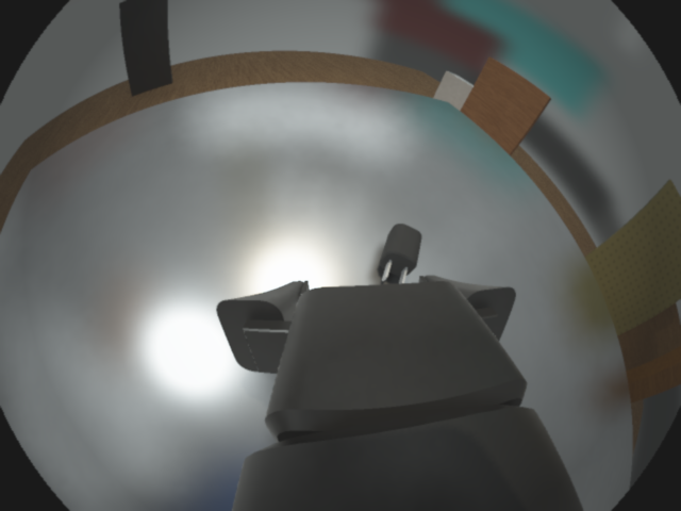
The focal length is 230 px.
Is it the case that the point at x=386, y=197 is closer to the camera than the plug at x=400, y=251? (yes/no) No
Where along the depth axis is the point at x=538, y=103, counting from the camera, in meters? Roughly 0.996 metres
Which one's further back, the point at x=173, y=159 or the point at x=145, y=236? The point at x=173, y=159
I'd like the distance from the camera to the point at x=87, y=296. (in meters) Roughly 0.102 metres
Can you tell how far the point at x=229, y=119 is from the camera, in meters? Roughly 0.242 metres
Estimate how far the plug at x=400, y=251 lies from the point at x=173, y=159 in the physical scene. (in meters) Roughly 0.246 metres
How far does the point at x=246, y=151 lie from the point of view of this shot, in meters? Roughly 0.213 metres
